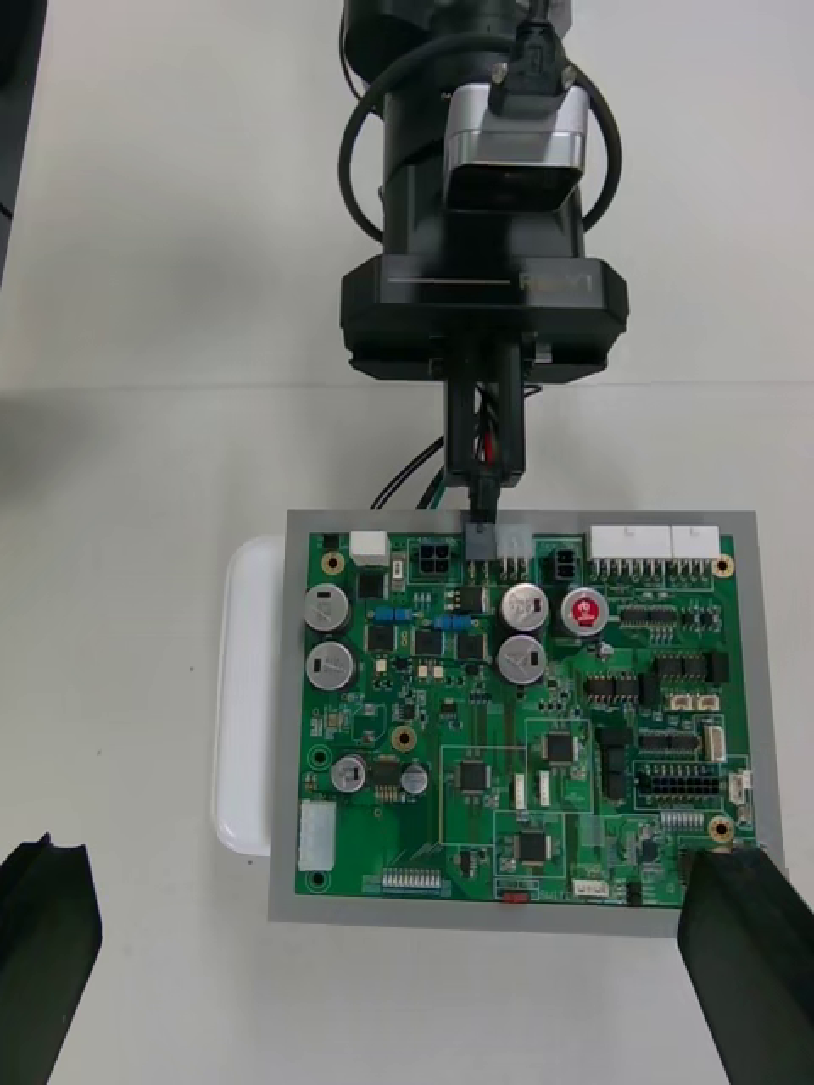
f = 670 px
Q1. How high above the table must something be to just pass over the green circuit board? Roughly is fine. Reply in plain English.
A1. Its top is 17 centimetres up.

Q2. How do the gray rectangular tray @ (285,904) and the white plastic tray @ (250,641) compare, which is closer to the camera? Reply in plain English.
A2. The gray rectangular tray.

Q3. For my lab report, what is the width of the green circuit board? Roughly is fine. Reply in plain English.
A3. I'd say 17 centimetres.

